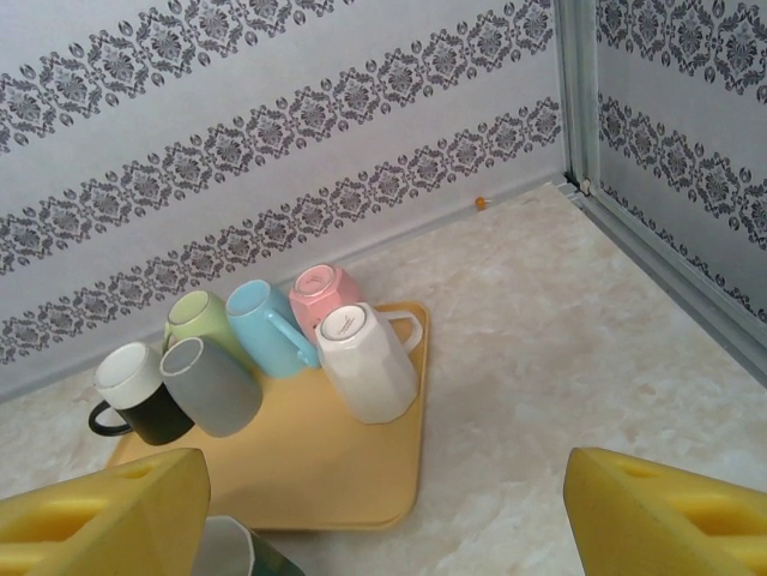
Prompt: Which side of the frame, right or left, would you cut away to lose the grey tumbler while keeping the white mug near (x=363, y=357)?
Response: left

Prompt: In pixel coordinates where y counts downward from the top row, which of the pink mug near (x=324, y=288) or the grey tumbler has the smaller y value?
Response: the pink mug

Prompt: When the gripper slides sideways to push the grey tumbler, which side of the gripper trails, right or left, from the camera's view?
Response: right

